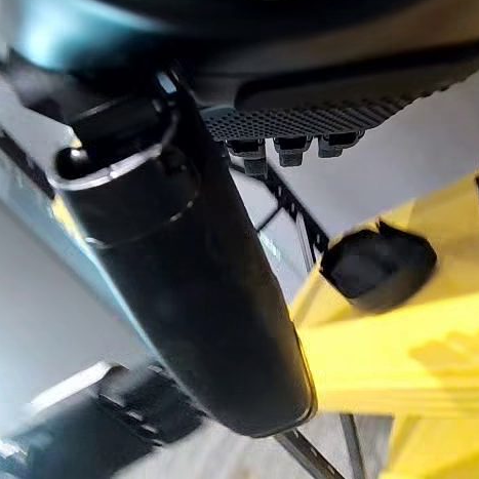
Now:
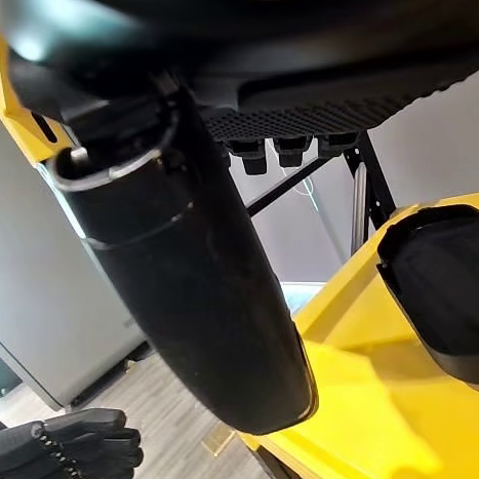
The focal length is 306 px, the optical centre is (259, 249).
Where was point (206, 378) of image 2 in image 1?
on the gripper
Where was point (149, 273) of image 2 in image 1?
on the gripper
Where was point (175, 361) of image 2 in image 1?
on the gripper
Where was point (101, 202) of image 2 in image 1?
on the gripper
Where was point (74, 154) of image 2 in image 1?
on the gripper
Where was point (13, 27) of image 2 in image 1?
on the gripper
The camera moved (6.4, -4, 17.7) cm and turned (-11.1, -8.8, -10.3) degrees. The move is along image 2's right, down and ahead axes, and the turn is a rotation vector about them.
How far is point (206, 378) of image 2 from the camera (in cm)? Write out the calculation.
Same point in image 1: it moves with the camera, so can't triangulate
Depth ≈ 7.0 cm
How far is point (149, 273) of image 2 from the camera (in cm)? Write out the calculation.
Same point in image 1: it moves with the camera, so can't triangulate
Depth ≈ 5.6 cm
